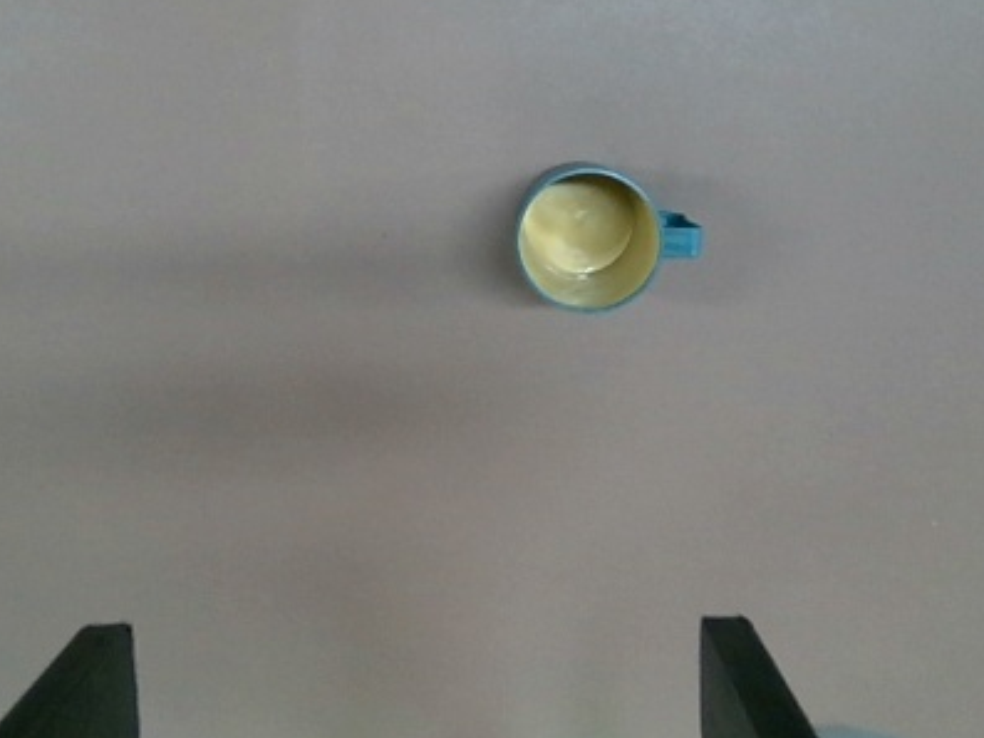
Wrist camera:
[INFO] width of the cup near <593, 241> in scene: 9.8 cm
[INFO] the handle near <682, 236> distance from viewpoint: 59.9 cm
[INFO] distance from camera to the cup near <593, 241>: 63.0 cm
